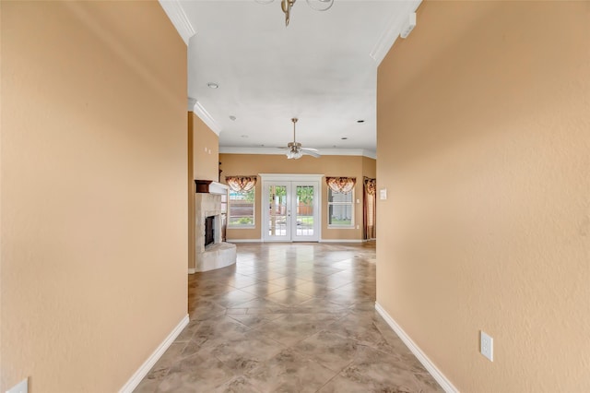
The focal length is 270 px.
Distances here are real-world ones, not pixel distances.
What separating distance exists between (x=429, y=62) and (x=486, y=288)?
162cm

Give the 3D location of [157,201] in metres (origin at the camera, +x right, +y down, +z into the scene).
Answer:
(-1.09, 0.04, 2.12)

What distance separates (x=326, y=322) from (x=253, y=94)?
3.45 metres

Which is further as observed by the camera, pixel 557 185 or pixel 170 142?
pixel 170 142

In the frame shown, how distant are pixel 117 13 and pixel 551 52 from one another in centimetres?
225

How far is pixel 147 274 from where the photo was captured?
6.44ft

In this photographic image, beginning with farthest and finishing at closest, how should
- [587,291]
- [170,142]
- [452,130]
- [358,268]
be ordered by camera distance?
1. [358,268]
2. [170,142]
3. [452,130]
4. [587,291]

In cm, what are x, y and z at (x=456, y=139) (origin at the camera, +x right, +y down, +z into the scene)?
(102, -36, 169)

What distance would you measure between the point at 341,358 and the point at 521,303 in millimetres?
1383

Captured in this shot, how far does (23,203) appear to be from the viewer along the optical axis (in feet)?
3.47

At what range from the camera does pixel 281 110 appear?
197 inches

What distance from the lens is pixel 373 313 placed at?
9.78 ft

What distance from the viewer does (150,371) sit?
6.37 feet

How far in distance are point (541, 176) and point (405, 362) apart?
168 cm

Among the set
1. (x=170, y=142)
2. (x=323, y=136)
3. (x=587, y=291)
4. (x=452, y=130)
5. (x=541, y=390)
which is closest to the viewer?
(x=587, y=291)

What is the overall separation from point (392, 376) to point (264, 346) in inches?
40.8

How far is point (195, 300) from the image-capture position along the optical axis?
336 cm

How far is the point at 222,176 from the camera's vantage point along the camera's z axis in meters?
8.32

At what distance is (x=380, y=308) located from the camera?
2.95 metres

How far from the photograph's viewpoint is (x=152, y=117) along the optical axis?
6.70 feet

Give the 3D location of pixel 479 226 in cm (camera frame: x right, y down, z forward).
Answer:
(102, 17, 147)

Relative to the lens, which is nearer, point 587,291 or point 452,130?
point 587,291
